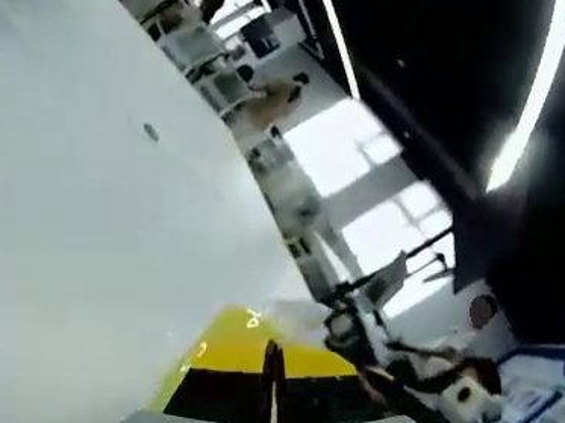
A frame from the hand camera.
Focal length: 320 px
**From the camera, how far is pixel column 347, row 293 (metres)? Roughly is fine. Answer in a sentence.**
The depth is 1.1m.

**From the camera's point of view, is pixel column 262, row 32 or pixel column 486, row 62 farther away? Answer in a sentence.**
Pixel column 262, row 32, it's more distant.

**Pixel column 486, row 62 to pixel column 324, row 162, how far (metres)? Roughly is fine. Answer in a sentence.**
It's about 3.4m.

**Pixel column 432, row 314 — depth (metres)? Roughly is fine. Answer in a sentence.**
Pixel column 432, row 314 sits about 4.1m away.

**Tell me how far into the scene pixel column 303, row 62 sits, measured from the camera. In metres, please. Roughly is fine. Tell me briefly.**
About 6.3m from the camera.

